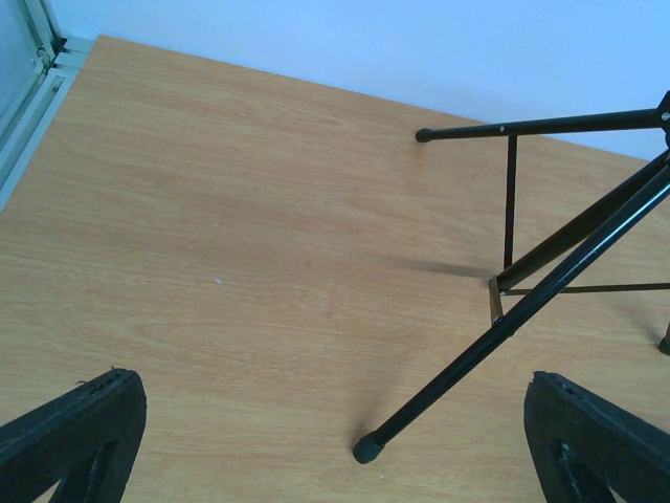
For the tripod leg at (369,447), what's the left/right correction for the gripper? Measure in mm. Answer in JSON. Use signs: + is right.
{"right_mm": 27}
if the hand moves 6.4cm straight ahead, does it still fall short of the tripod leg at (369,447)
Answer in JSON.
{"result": true}
